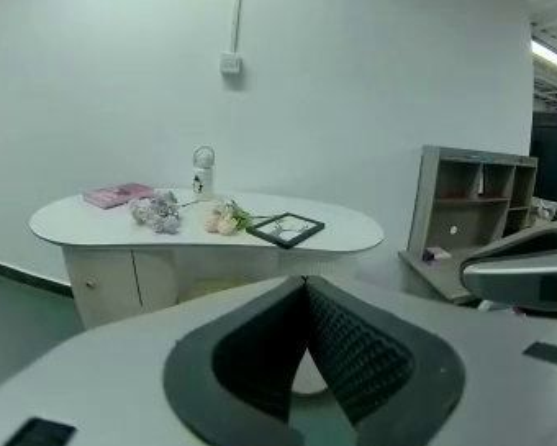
The camera is separated from the spot at <446, 338> by 6 centimetres.
From the camera's viewpoint, the farther of the spot at <351, 358> and the spot at <497, 50> is the spot at <497, 50>.
From the spot at <166, 217> to the spot at <280, 9> it is 101 centimetres.
The vector from the table near <97, 223> to the spot at <389, 30> has a length of 146 centimetres.
Checking the spot at <407, 182> against the table near <97, 223>, the one with less depth is the table near <97, 223>.
